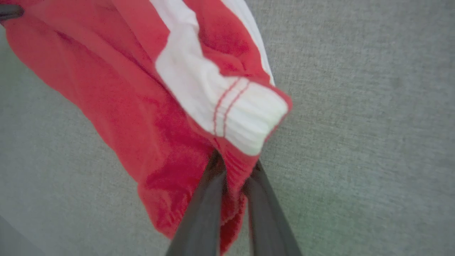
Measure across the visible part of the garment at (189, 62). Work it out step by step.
Physical span ≈ 14.5 cm
Endpoints: (100, 135), (250, 14)
Apparent span = √((250 − 100)² + (135 − 14)²) = 193 px
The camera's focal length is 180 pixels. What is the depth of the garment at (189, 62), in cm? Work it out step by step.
Distance from the camera = focal length × physical span ÷ apparent span = 180 × 14.5 ÷ 193 = 13.5 cm
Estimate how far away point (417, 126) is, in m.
0.087
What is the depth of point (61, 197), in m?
0.163
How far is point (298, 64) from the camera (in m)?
0.105
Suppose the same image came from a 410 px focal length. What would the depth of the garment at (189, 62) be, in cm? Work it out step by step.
Distance from the camera = focal length × physical span ÷ apparent span = 410 × 14.5 ÷ 193 = 30.8 cm
